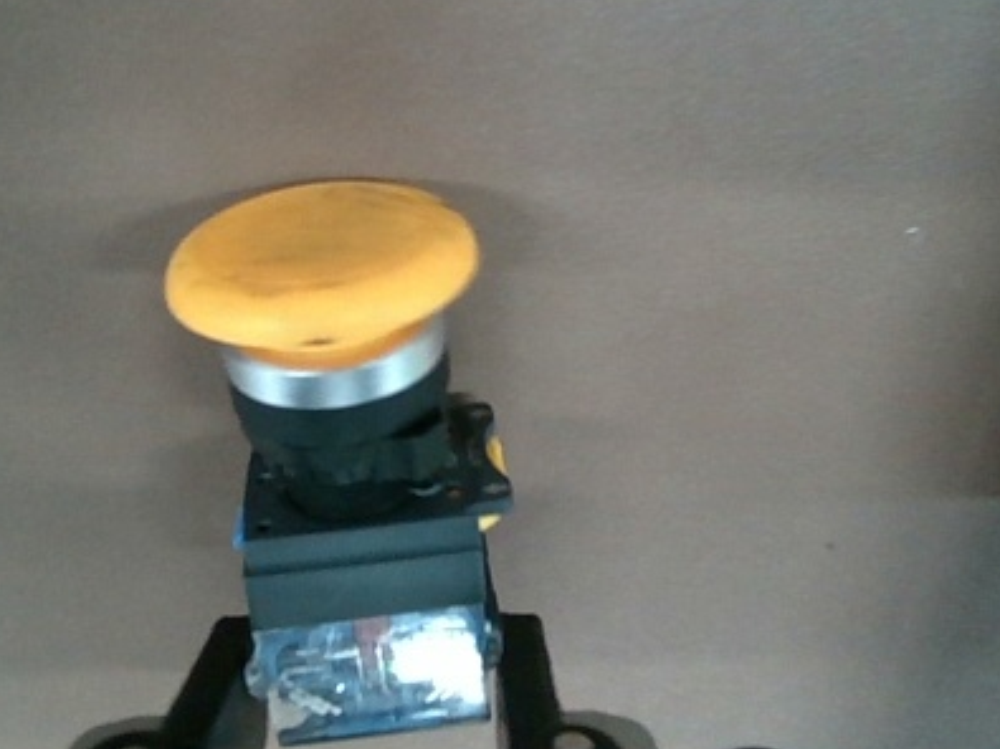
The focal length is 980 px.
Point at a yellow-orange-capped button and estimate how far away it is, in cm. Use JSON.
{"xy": [307, 277], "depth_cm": 11.6}
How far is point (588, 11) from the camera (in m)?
0.13
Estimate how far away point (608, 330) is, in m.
0.15
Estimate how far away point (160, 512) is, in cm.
16.0
